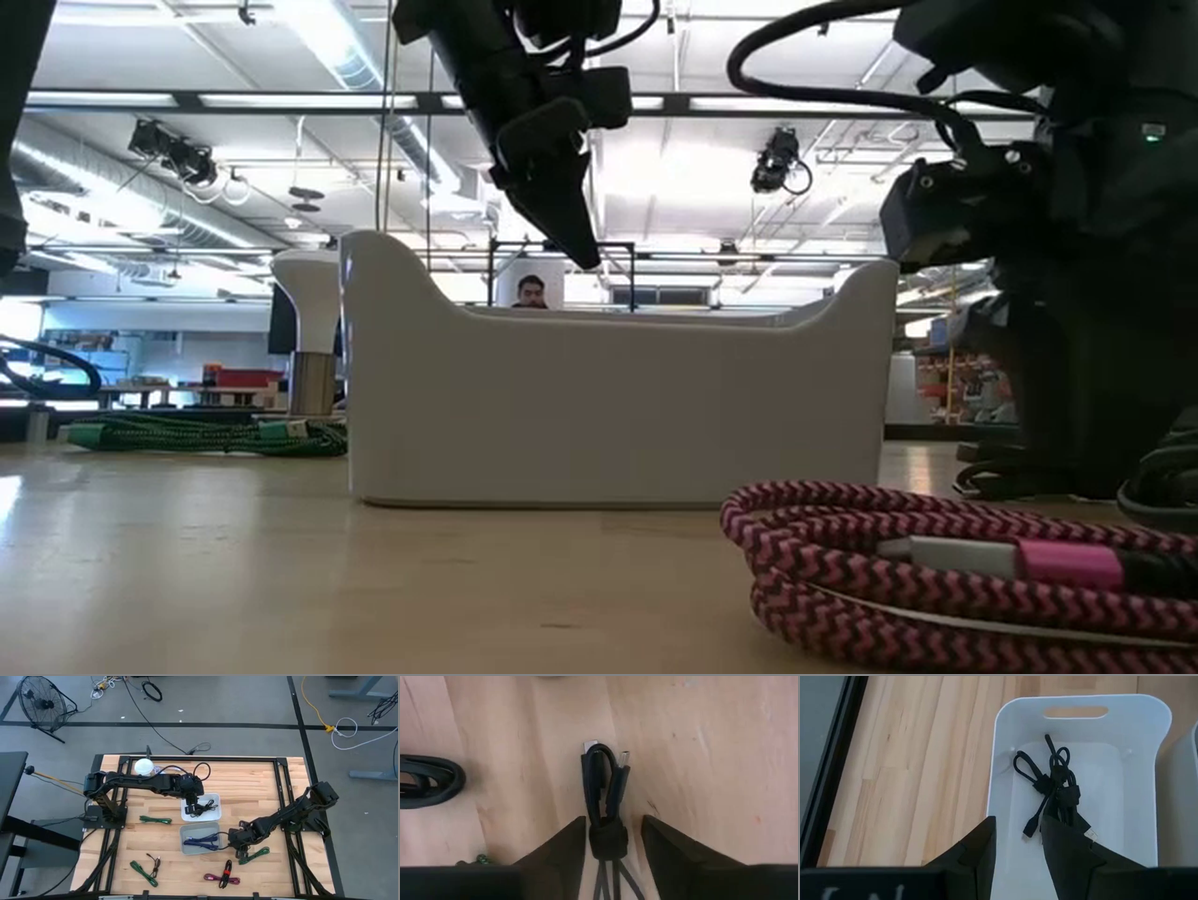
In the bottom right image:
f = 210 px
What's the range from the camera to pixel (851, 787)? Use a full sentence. The estimated depth of pixel (851, 787) from the camera is 29.9 cm.
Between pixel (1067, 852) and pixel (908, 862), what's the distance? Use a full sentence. Between pixel (1067, 852) and pixel (908, 862), the distance is 24.2 cm.
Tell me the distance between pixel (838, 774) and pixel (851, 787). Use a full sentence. The distance separating pixel (838, 774) and pixel (851, 787) is roughly 2.8 cm.
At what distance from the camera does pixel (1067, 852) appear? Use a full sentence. The depth of pixel (1067, 852) is 7.4 cm.
